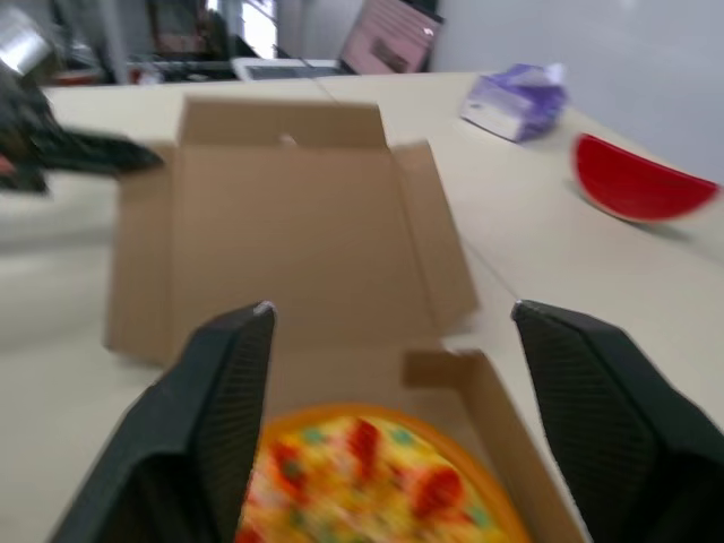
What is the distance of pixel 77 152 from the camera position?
0.302m

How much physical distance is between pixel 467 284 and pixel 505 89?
367mm

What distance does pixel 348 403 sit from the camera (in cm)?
27.3

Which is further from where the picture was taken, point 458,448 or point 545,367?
point 458,448

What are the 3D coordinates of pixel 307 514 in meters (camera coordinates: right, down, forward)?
(-0.026, 0.112, 0.203)

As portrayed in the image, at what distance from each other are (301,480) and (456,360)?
0.386 ft

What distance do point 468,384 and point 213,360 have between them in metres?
0.234

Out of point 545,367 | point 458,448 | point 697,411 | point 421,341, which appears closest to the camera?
point 697,411

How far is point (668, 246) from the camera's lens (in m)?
0.454

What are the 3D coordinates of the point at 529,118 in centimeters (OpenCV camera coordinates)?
(21.2, -19.8, 56.4)

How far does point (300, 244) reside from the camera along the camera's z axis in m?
0.326

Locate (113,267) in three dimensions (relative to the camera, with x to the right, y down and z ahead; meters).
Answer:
(-0.163, -0.003, 0.286)

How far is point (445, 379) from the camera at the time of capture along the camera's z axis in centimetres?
28.3

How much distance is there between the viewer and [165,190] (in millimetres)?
322

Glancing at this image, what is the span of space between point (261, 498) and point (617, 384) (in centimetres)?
18.6

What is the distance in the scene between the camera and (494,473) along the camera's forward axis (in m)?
0.251

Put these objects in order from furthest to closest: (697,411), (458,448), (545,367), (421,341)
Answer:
1. (421,341)
2. (458,448)
3. (545,367)
4. (697,411)

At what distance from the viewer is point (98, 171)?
0.315 m

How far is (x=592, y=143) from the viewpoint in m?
0.472

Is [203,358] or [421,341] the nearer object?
[203,358]

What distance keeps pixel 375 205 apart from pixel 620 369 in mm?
298

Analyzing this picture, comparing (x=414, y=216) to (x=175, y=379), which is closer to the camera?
(x=175, y=379)

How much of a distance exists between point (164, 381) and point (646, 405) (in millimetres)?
70
